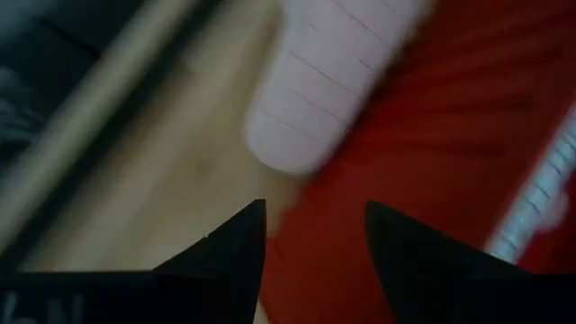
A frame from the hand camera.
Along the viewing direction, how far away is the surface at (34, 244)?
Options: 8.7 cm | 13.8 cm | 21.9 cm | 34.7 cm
21.9 cm
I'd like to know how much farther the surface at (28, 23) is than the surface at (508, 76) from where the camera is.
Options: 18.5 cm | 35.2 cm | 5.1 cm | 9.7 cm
5.1 cm
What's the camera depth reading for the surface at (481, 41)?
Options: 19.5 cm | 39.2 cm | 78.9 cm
19.5 cm
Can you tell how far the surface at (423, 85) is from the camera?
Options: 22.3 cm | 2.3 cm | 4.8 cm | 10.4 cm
22.3 cm
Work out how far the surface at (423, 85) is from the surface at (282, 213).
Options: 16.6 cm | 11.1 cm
16.6 cm
